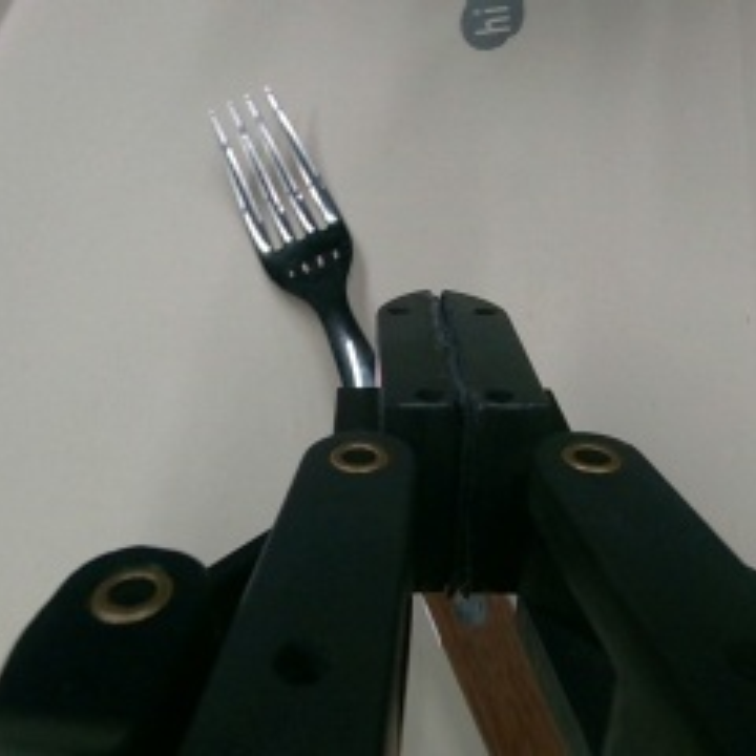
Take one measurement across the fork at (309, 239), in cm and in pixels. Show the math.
Real size ≈ 2.3 cm
Endpoints: (261, 263), (340, 224)
Apparent size = √((340 − 261)² + (263 − 224)²) = 88 px
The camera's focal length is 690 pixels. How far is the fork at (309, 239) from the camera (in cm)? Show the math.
Depth = focal length × real size / apparent size = 690 × 2.3 / 88 = 18.0 cm
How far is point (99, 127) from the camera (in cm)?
21.2
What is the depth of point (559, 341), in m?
0.156
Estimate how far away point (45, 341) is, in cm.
18.1
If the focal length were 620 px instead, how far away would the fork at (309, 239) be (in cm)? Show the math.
Depth = focal length × real size / apparent size = 620 × 2.3 / 88 = 16.2 cm
